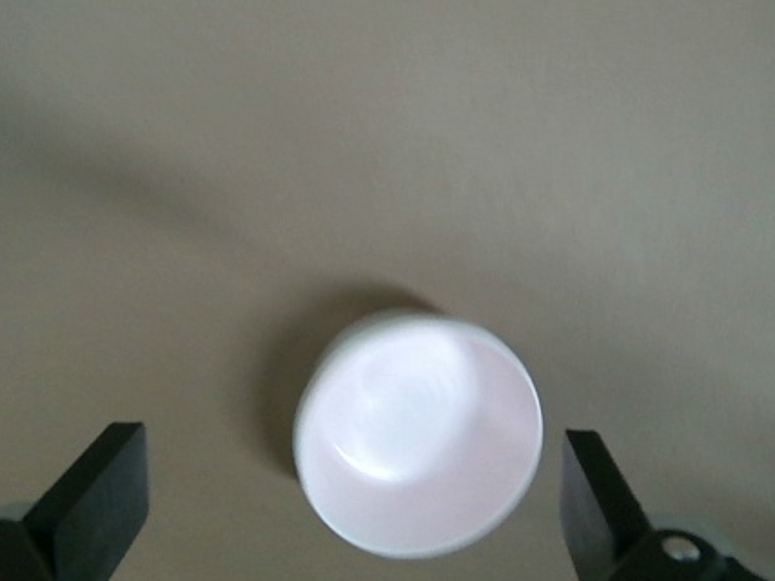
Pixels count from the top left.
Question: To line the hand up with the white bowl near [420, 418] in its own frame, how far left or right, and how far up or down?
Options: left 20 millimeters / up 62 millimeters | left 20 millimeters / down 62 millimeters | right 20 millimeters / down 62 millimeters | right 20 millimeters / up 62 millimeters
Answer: right 20 millimeters / down 62 millimeters

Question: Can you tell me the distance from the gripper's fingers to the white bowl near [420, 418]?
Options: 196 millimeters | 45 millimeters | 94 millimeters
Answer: 196 millimeters

